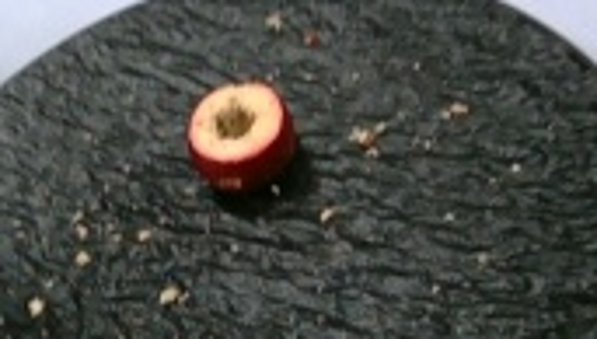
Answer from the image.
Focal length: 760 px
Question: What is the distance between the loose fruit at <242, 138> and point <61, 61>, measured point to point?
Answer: approximately 84 millimeters

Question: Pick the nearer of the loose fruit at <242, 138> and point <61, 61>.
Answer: the loose fruit at <242, 138>

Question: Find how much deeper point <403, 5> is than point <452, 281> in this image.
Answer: approximately 48 millimeters

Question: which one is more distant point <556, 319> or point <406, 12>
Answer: point <406, 12>

